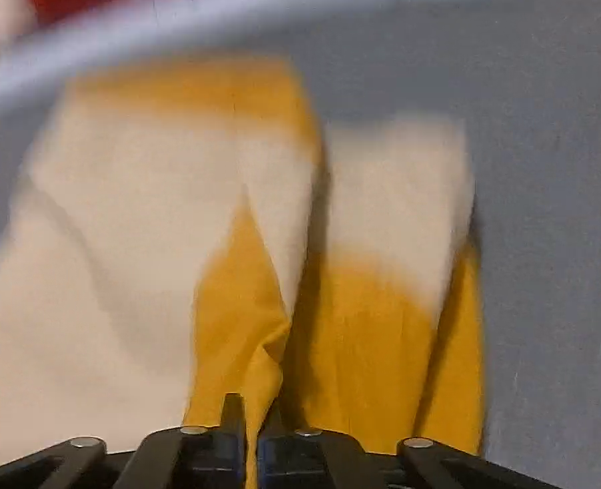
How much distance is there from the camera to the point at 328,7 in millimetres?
736

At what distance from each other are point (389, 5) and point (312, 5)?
123 millimetres

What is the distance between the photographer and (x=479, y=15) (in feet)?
2.142

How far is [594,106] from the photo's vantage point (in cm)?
45.5

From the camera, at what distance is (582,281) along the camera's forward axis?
317mm

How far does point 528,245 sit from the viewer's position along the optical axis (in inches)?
13.78

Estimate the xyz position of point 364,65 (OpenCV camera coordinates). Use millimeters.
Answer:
(82, -224, 587)

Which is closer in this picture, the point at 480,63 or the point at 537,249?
the point at 537,249

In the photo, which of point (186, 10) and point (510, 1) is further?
point (186, 10)

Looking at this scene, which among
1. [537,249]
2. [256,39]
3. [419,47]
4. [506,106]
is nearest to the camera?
[537,249]

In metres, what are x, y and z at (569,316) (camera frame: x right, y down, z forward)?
(0.185, 0.045, 0.300)

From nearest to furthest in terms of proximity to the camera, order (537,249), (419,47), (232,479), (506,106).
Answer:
1. (232,479)
2. (537,249)
3. (506,106)
4. (419,47)

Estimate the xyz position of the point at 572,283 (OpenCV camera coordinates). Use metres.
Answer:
(0.197, 0.024, 0.318)

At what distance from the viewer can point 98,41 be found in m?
0.807

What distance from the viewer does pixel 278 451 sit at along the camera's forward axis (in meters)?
0.097

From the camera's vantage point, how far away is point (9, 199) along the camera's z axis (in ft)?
1.815

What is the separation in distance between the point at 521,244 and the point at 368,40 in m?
0.409

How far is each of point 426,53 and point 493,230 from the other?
31.9cm

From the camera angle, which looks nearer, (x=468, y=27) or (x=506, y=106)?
(x=506, y=106)

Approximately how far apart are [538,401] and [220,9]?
760 mm

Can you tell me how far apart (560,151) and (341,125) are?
0.221m

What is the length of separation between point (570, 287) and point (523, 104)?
0.244m

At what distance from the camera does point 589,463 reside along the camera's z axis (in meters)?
0.229
